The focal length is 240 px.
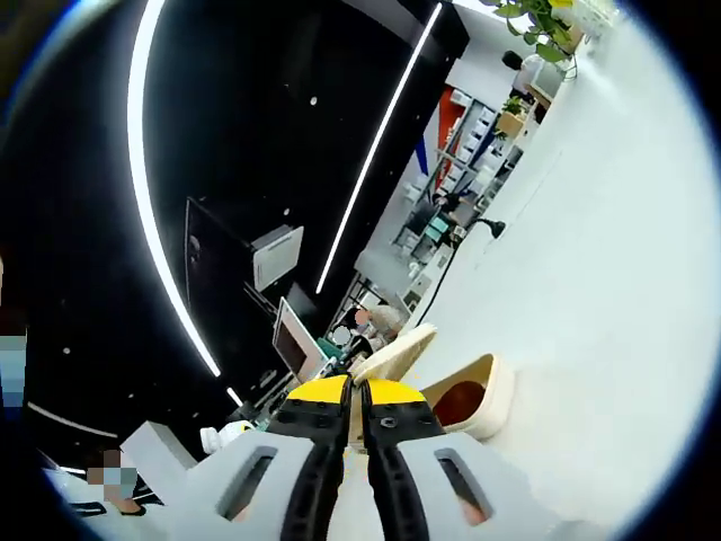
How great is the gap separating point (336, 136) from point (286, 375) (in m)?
5.335

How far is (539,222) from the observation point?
226 millimetres

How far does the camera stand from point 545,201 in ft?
0.773

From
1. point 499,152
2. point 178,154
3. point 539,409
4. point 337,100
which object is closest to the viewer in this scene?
point 539,409

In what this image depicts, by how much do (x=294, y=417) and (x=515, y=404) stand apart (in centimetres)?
11.3

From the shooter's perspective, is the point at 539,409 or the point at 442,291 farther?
the point at 442,291

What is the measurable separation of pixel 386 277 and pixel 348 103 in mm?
4093

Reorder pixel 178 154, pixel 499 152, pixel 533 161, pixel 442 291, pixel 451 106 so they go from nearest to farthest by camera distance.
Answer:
1. pixel 533 161
2. pixel 442 291
3. pixel 178 154
4. pixel 499 152
5. pixel 451 106

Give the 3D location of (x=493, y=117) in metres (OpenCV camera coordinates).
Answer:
(2.515, -2.808, 3.176)

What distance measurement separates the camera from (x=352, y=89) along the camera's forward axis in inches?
97.12

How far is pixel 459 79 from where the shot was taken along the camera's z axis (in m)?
3.211

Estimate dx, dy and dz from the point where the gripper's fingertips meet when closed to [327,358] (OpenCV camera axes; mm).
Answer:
(-95, 190, 495)

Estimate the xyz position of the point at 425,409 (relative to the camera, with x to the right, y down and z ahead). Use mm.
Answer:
(25, 52, 75)

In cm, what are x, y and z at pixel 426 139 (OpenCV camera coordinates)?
(145.1, -275.8, 431.9)

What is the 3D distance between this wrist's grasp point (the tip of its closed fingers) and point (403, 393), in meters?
0.040

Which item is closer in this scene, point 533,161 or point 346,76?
point 533,161

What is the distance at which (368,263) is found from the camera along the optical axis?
603.7 cm

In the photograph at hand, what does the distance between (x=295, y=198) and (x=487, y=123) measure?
3.722 m

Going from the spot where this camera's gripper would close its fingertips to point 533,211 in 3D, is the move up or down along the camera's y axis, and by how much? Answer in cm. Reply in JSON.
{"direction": "up", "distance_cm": 14.1}

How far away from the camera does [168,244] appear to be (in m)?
1.893

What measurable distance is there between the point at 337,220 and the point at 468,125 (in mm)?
3199

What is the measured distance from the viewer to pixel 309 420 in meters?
0.067

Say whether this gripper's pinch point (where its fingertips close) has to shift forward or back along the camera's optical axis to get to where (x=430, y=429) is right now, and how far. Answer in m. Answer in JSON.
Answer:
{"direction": "back", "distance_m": 0.066}

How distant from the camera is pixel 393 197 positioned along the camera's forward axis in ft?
17.341

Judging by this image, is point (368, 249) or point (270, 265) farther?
point (368, 249)

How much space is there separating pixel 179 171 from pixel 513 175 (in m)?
2.418

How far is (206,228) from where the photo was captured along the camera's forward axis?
26.99 inches
